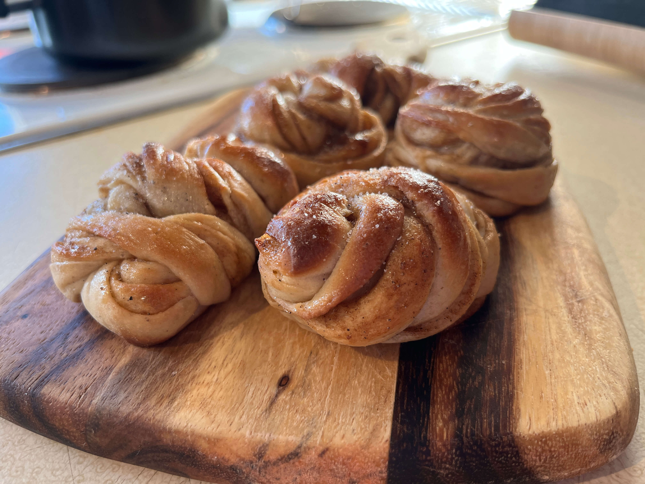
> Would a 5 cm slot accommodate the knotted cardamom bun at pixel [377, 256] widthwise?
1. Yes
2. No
2
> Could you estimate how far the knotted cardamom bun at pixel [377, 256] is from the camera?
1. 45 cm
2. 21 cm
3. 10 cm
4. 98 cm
2
